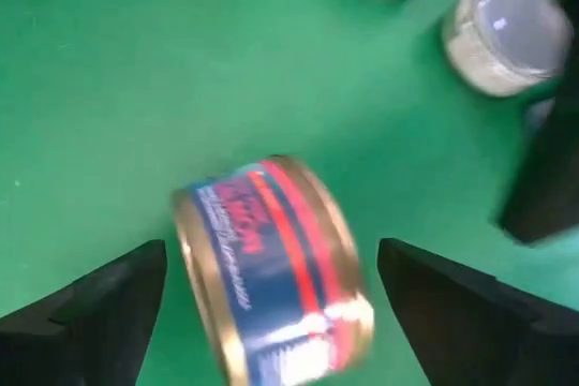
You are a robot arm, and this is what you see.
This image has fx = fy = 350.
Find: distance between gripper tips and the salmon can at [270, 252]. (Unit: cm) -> 1.2
